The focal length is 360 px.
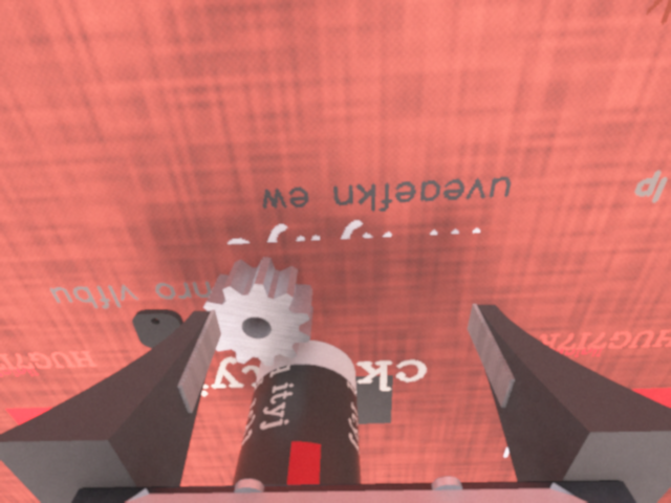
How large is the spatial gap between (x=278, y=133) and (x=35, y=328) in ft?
0.510

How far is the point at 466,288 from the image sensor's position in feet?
0.528

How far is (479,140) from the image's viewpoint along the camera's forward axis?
0.127 m

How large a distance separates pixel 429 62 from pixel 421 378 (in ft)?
0.494

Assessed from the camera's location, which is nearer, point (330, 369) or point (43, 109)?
point (43, 109)

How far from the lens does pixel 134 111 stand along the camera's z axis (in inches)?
4.83

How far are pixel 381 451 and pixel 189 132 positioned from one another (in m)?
0.212

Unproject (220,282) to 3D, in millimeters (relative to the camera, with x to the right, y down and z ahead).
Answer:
(-49, 13, 153)

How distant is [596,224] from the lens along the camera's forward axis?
144mm

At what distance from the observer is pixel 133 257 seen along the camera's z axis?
153mm

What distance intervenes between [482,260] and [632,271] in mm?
66

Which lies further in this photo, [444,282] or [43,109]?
[444,282]

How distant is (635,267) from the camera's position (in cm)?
15.5

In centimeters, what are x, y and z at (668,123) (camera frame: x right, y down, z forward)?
(11.4, -4.4, 12.4)

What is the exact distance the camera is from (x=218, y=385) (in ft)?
0.641

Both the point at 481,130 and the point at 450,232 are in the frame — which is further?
the point at 450,232

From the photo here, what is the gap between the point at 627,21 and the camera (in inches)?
4.28

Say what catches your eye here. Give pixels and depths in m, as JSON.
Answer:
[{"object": "key", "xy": [155, 325], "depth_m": 0.169}, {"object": "gear", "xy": [264, 304], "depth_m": 0.141}]
